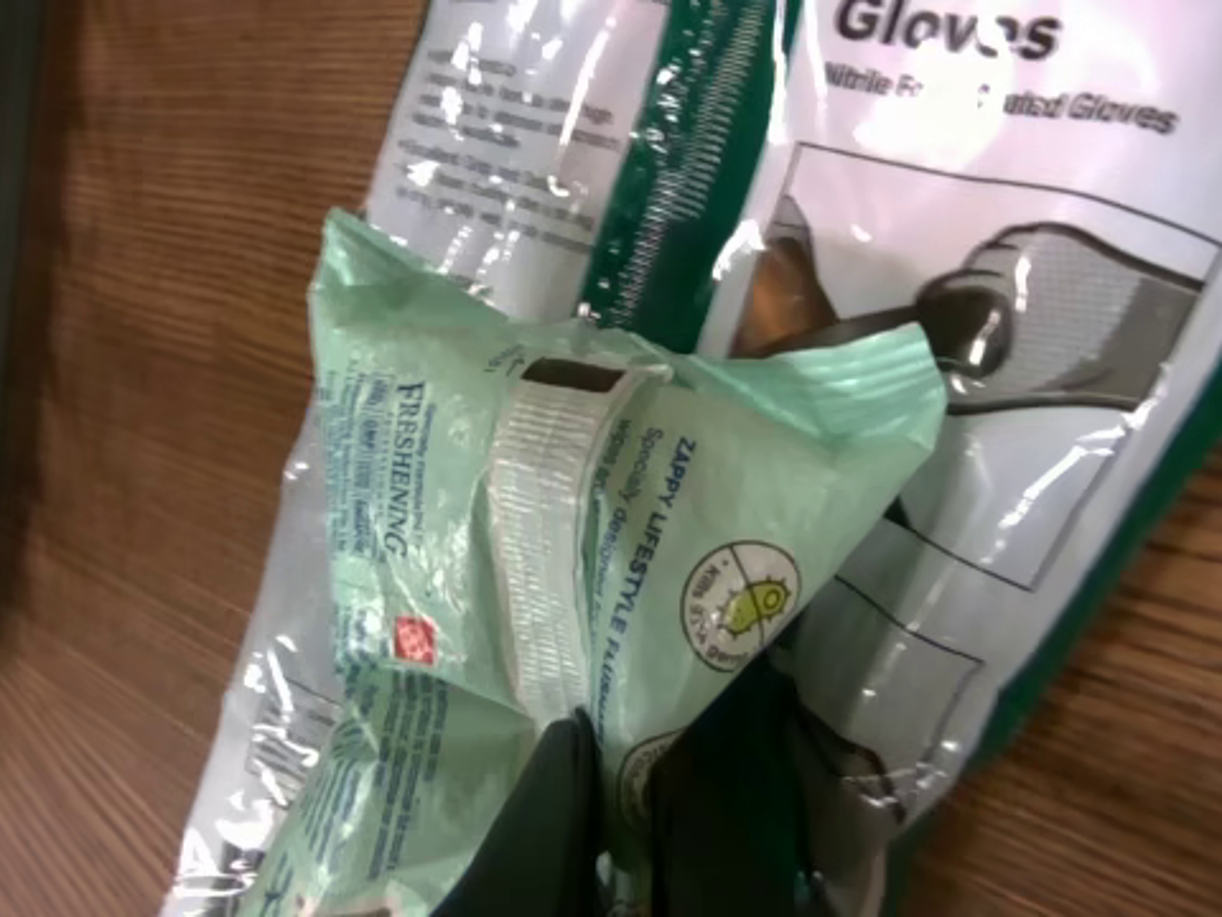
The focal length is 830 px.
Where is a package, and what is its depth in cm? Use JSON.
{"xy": [1075, 179], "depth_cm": 8.3}
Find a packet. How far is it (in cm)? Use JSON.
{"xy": [607, 497], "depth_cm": 8.1}
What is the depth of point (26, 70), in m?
0.242
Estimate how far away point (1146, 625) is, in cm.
9.3
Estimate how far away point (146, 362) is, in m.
0.212
